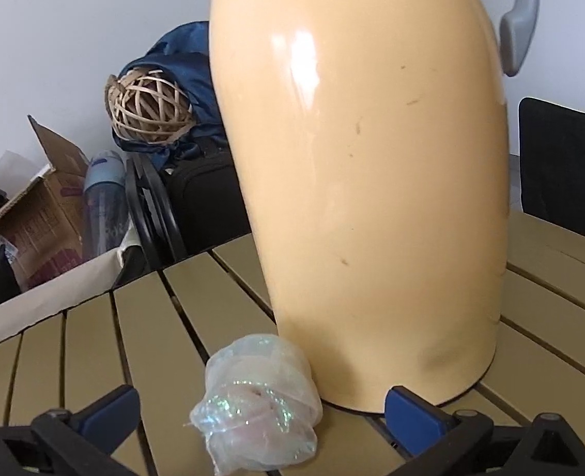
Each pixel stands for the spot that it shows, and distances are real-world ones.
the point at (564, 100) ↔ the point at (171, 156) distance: 1886 millimeters.
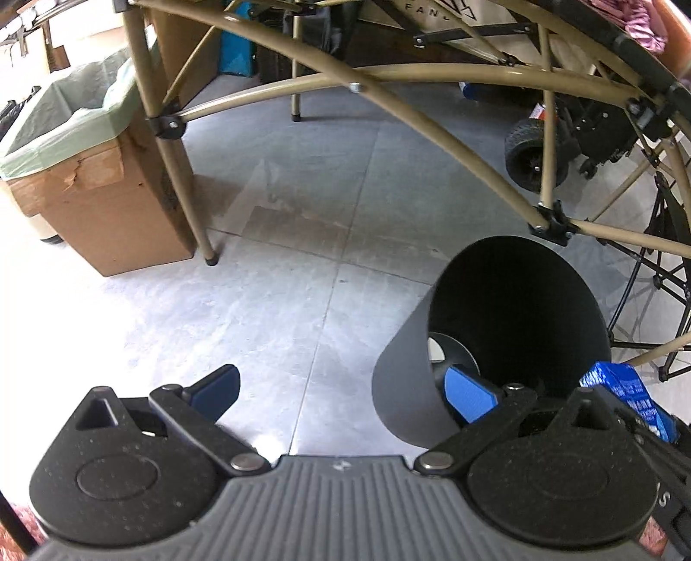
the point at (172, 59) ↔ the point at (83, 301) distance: 603 millimeters.
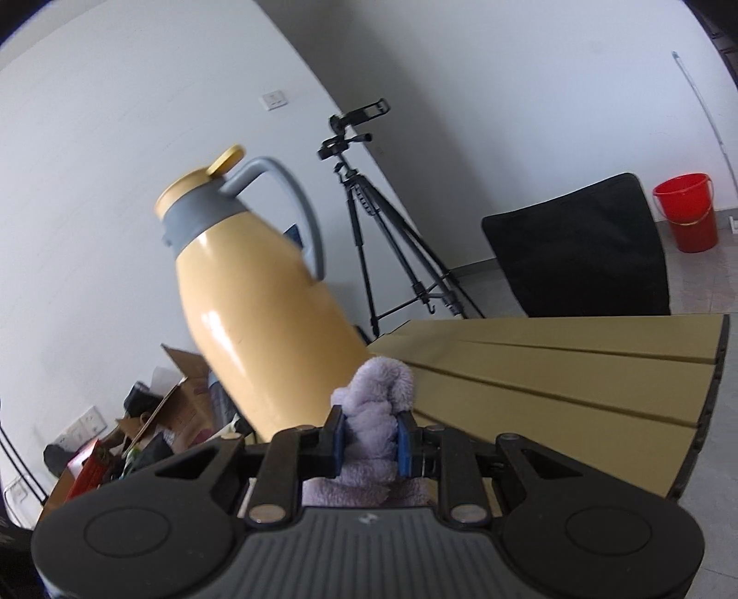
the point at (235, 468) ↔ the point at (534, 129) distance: 2207 millimeters.
